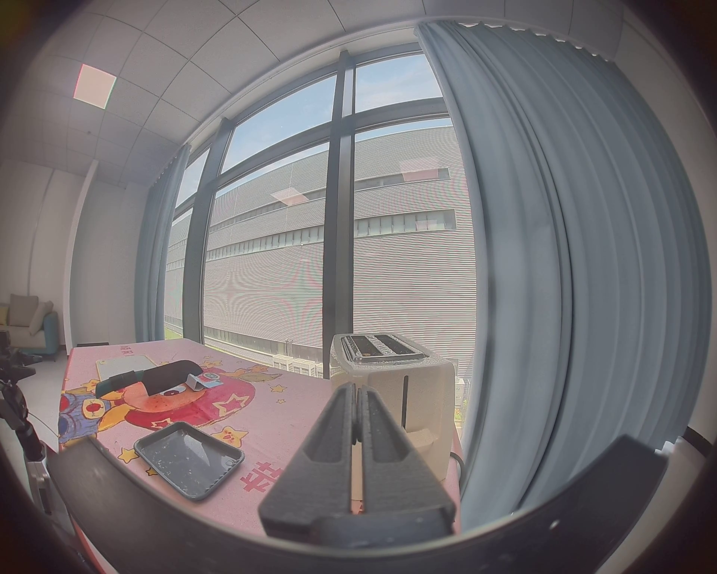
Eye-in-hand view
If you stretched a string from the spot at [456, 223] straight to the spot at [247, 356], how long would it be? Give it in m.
1.433 m.
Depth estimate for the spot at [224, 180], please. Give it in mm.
1363 mm.
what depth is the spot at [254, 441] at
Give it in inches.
8.9 in.
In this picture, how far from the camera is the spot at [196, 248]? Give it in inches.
53.5 in.
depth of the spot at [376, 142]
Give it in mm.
914 mm.
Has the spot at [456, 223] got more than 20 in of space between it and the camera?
Yes.
